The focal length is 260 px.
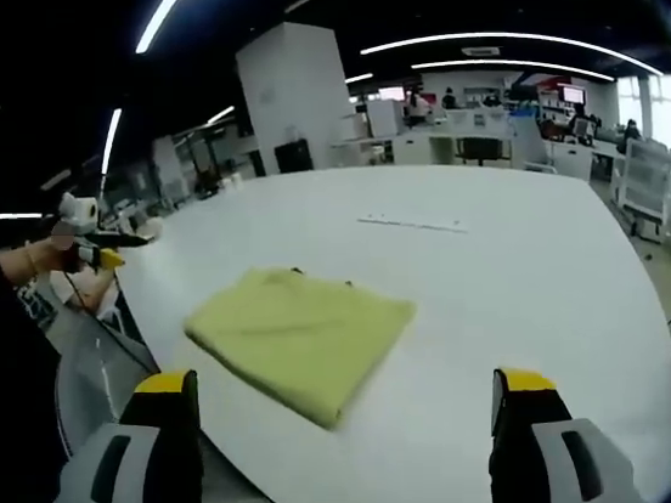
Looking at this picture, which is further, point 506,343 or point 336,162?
point 336,162

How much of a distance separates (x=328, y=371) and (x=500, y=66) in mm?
7041

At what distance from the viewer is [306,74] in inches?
106.74

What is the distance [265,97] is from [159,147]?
3.228 meters

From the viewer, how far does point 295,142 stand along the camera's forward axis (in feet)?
9.178

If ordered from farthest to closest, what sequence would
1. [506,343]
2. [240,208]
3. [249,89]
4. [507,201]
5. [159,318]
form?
[249,89]
[240,208]
[507,201]
[159,318]
[506,343]

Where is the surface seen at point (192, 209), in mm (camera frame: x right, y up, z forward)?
(-946, 284, 1508)

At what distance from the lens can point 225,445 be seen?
0.216m

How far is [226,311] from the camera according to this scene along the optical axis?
1.430 ft

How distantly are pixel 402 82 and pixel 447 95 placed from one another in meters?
1.159

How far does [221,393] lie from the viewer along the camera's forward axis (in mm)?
287

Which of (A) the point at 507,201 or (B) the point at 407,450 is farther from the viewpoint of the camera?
(A) the point at 507,201

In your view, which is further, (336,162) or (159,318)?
(336,162)

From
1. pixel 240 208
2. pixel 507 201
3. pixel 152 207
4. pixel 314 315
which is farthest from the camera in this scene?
pixel 152 207

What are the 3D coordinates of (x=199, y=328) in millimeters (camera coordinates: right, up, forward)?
(-245, -136, 403)

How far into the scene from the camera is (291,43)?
238.9 cm

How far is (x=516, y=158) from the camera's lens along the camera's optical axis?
167.9 cm

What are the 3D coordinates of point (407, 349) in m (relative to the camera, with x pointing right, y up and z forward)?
(0.089, -0.121, 0.295)

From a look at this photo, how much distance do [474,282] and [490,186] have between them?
51.8cm

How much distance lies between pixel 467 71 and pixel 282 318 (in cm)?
687.8

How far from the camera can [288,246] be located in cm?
63.6

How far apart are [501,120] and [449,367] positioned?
240.3 cm

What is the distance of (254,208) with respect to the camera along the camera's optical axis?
1.041 m
